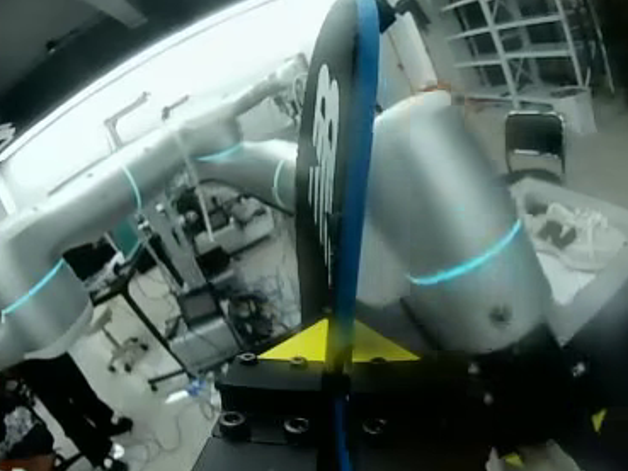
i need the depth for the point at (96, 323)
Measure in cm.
236.2 cm.
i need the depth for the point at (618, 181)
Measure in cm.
176.5 cm.
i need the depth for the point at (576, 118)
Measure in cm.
243.3 cm.
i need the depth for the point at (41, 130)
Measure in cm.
397.2 cm.
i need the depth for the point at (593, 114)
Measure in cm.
238.9 cm.
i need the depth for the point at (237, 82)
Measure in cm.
432.1 cm.
